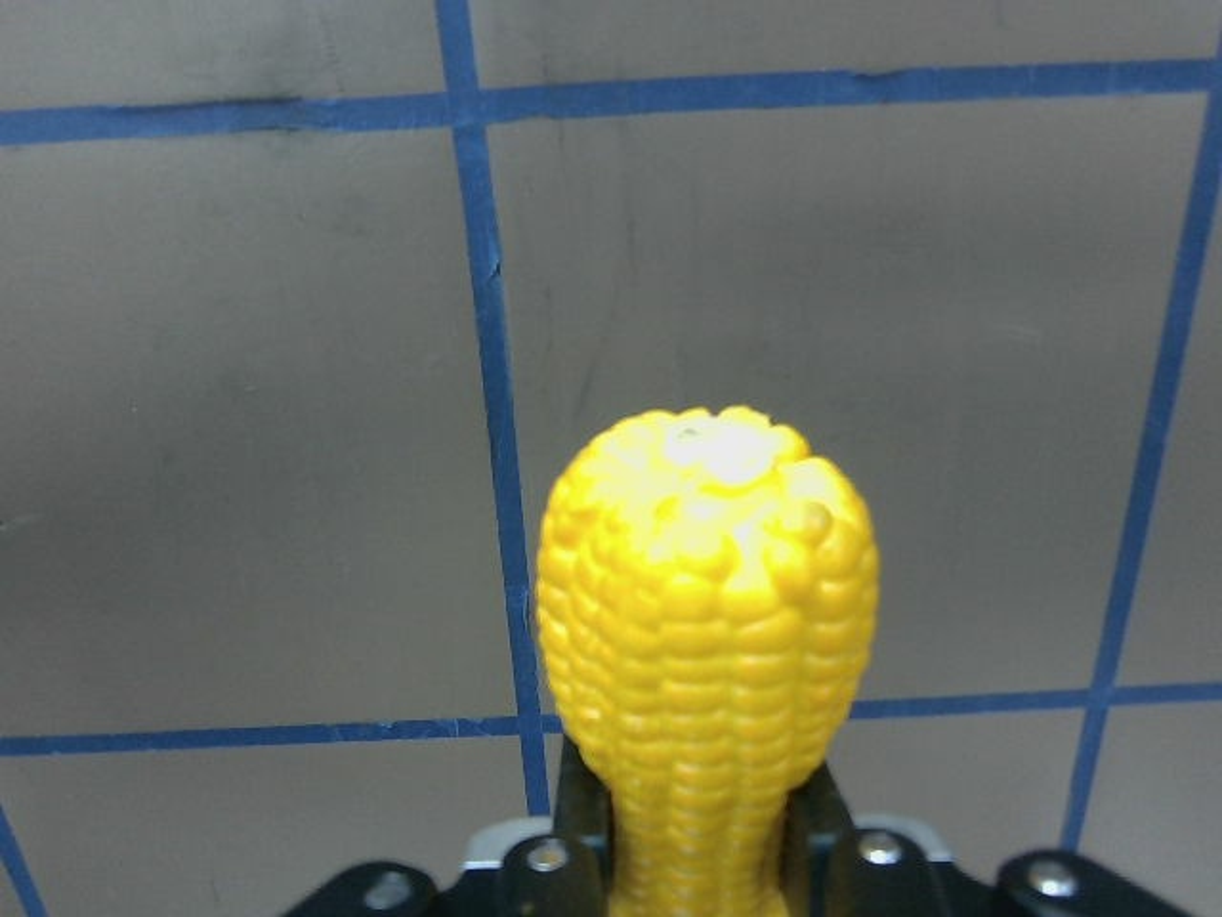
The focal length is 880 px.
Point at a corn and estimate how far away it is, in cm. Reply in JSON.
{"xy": [711, 554], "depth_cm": 10.8}
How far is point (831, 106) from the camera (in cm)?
27.7
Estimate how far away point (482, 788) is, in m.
0.381
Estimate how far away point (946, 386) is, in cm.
31.4
